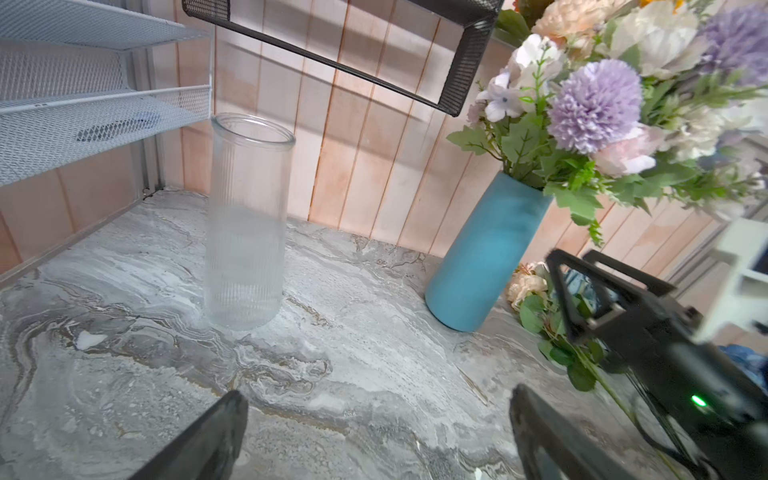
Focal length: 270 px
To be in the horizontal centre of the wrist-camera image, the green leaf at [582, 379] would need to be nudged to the left.
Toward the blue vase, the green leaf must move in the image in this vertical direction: up.
